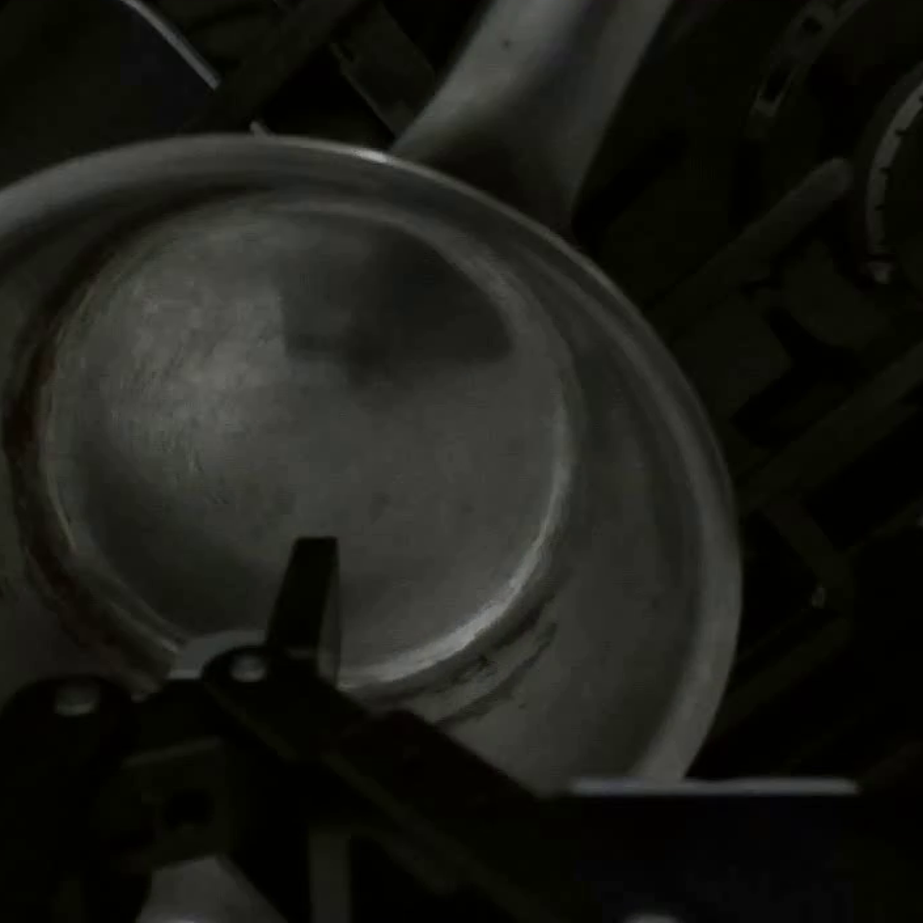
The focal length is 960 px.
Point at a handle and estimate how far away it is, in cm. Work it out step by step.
Position in the image: (509, 126)
Edges: (472, 35), (616, 104)
Size in the image = √((616 − 472)² + (104 − 35)²) = 160 px
True size ≈ 2.2 cm
Distance = focal length × true size / size in the image = 960 × 2.2 / 160 = 13.2 cm
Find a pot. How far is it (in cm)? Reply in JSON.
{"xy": [236, 344], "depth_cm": 21.7}
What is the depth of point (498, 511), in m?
0.233
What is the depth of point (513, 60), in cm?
12.7
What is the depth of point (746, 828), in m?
0.091
